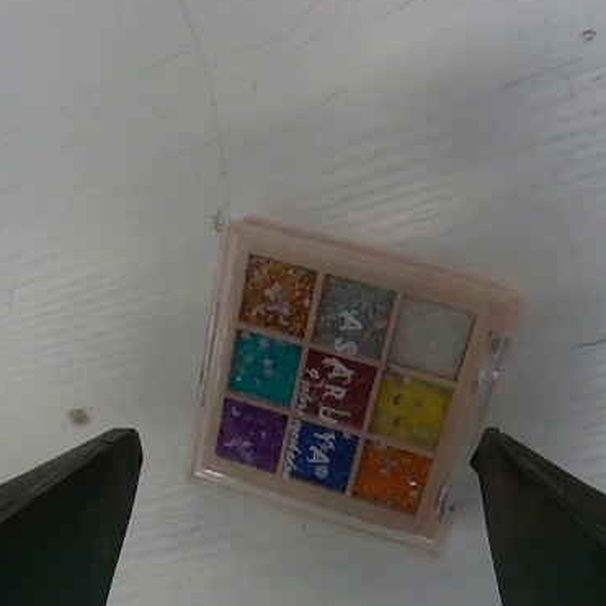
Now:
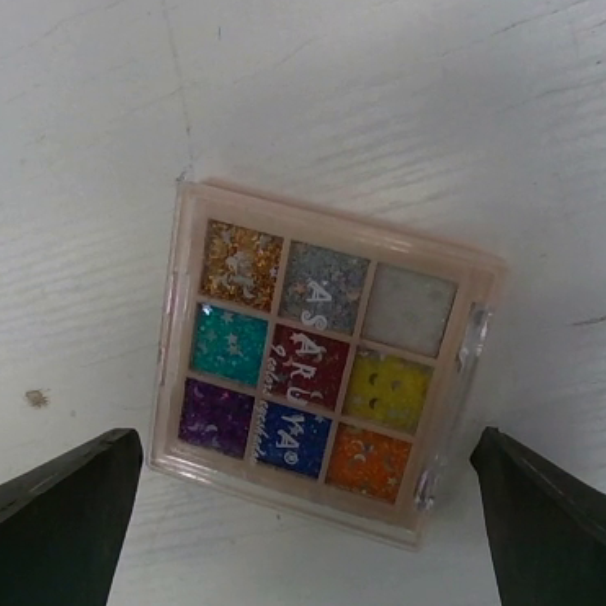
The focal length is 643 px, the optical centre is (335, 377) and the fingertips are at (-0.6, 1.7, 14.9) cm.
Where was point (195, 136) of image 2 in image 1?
[230, 178]
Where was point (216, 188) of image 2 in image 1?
[256, 226]
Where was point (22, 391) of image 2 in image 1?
[65, 410]
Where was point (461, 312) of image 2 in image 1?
[479, 340]
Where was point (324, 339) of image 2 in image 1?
[354, 363]
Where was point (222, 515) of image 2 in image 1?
[252, 525]
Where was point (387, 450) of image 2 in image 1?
[410, 465]
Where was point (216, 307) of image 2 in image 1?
[254, 334]
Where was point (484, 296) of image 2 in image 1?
[500, 325]
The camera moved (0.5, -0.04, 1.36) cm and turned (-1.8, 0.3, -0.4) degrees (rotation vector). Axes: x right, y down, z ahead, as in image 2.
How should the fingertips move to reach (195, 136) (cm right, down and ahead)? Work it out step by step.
Same point in image 1: (230, 178)
Lens distortion: small
With the camera's turn undone = (230, 178) rotated by (1.8, -0.3, 0.4) degrees = (227, 155)
Shift in x = 227 - 195 = 32 px
Pixels from centre = 227 - 335 = -108 px
Depth = (focal length * move right - pixels from centre * move ahead) / shift = (643 * 0.5 - (-108) * 1.36) / 32 = (321.5 - (-146.88)) / 32 = 468.38 / 32 = 14.6 cm
Right of the camera = (x - centre x) * depth / focal length = (195 - 335) * 14.6 / 643 = -3.2 cm
Down from the camera = (y - centre y) * depth / focal length = (136 - 377) * 14.6 / 643 = -5.5 cm
From the fingertips = (right, down, depth) - fingertips = (-3.2, -5.5, 14.6) - (-0.6, 1.7, 14.9) = (-2.6, -7.2, -0.3) cm
Would the fingertips close on that exact spot? no
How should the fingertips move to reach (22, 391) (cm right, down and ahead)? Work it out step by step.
Same point in image 1: (65, 410)
Lens distortion: small
With the camera's turn undone = (65, 410) rotated by (1.8, -0.3, 0.4) degrees = (61, 388)
Shift in x = 61 - 22 = 39 px
Pixels from centre = 61 - 335 = -274 px
Depth = (focal length * move right - pixels from centre * move ahead) / shift = (643 * 0.5 - (-274) * 1.36) / 39 = (321.5 - (-372.64)) / 39 = 694.14 / 39 = 17.8 cm
Right of the camera = (x - centre x) * depth / focal length = (22 - 335) * 17.8 / 643 = -8.7 cm
Down from the camera = (y - centre y) * depth / focal length = (391 - 377) * 17.8 / 643 = 0.4 cm
From the fingertips = (right, down, depth) - fingertips = (-8.7, 0.4, 17.8) - (-0.6, 1.7, 14.9) = (-8.1, -1.3, 2.9) cm
Would the fingertips close on that exact spot? no
